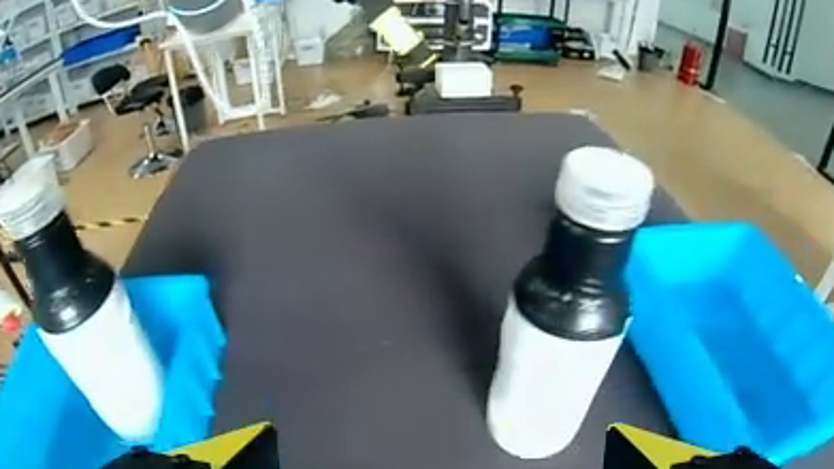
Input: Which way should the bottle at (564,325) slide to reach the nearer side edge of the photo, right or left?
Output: Right
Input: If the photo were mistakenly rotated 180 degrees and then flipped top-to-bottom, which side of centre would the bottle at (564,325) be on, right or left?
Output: Left
